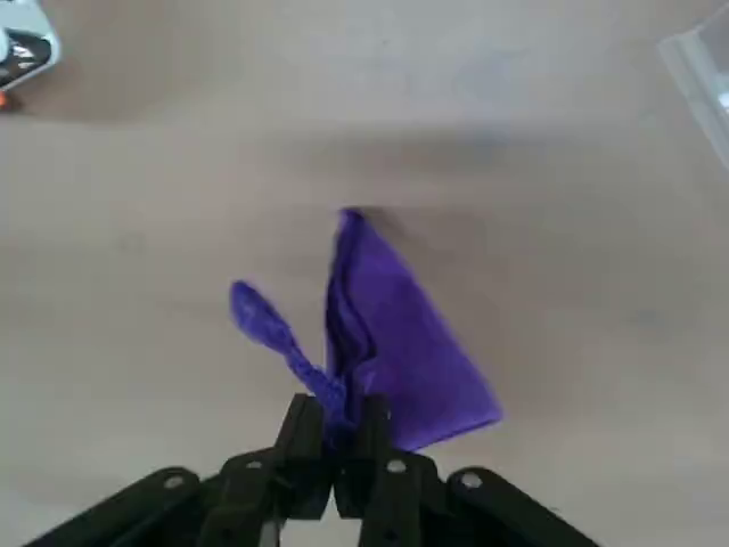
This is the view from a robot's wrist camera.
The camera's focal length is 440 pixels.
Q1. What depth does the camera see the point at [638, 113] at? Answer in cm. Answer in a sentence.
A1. The camera sees the point at [638, 113] at a depth of 34.0 cm.

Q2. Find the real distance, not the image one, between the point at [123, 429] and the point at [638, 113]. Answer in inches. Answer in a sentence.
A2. The distance of the point at [123, 429] from the point at [638, 113] is about 25.2 in.

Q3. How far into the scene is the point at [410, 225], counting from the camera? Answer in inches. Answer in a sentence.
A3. From the lens, the point at [410, 225] is about 15.6 in away.

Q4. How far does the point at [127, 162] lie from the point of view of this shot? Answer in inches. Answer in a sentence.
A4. In camera coordinates, the point at [127, 162] has a depth of 16.1 in.

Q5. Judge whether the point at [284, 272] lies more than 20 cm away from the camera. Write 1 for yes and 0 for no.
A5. 1

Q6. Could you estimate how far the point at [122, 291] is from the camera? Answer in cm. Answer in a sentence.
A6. The distance from the camera to the point at [122, 291] is 46.5 cm.

